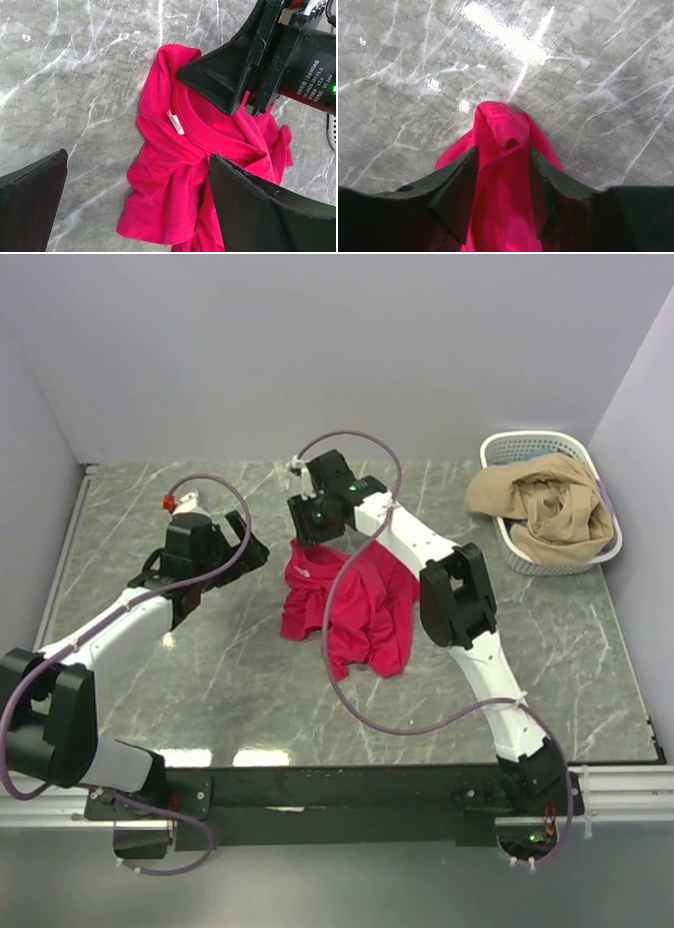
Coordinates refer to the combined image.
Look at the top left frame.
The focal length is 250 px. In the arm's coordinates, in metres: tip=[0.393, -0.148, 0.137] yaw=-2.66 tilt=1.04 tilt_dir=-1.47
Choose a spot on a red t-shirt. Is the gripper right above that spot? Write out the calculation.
Red t-shirt: pixel (186, 177)
Spot straight below the gripper: (77, 150)
Gap right in the picture ≈ 0.116 m
Gap up in the picture ≈ -0.030 m
Picture right, in the arm's axes = (cos(yaw), sin(yaw)) = (cos(-2.66), sin(-2.66)) = (-0.886, -0.463)
Picture up, in the arm's axes = (-sin(yaw), cos(yaw)) = (0.463, -0.886)
Move = gap right × picture right + gap up × picture up = 0.116 × (-0.886, -0.463) + (-0.030) × (0.463, -0.886) = (-0.117, -0.027) m
Goal = tip + move = (0.393, -0.148) + (-0.117, -0.027) = (0.276, -0.175) m
Distance to move = √((-0.117)² + (-0.027)²) = 0.120 m
Lined up (within 0.02 m)? 0.120 ≥ 0.02, so no
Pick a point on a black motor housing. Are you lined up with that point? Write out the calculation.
Black motor housing: pixel (315, 64)
Spot straight below the gripper: (77, 150)
Gap right in the picture ≈ 0.123 m
Gap up in the picture ≈ 0.068 m
Picture right, in the arm's axes = (cos(yaw), sin(yaw)) = (cos(-2.66), sin(-2.66)) = (-0.886, -0.463)
Picture up, in the arm's axes = (-sin(yaw), cos(yaw)) = (0.463, -0.886)
Move = gap right × picture right + gap up × picture up = 0.123 × (-0.886, -0.463) + 0.068 × (0.463, -0.886) = (-0.077, -0.117) m
Goal = tip + move = (0.393, -0.148) + (-0.077, -0.117) = (0.316, -0.265) m
Distance to move = √((-0.077)² + (-0.117)²) = 0.140 m
Lined up (within 0.02 m)? 0.140 ≥ 0.02, so no
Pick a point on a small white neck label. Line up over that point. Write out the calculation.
Small white neck label: pixel (175, 121)
Spot straight below the gripper: (77, 150)
Gap right in the picture ≈ 0.096 m
Gap up in the picture ≈ 0.032 m
Picture right, in the arm's axes = (cos(yaw), sin(yaw)) = (cos(-2.66), sin(-2.66)) = (-0.886, -0.463)
Picture up, in the arm's axes = (-sin(yaw), cos(yaw)) = (0.463, -0.886)
Move = gap right × picture right + gap up × picture up = 0.096 × (-0.886, -0.463) + 0.032 × (0.463, -0.886) = (-0.070, -0.073) m
Goal = tip + move = (0.393, -0.148) + (-0.070, -0.073) = (0.323, -0.221) m
Distance to move = √((-0.070)² + (-0.073)²) = 0.101 m
Lined up already (within 0.02 m)? 0.101 ≥ 0.02, so no
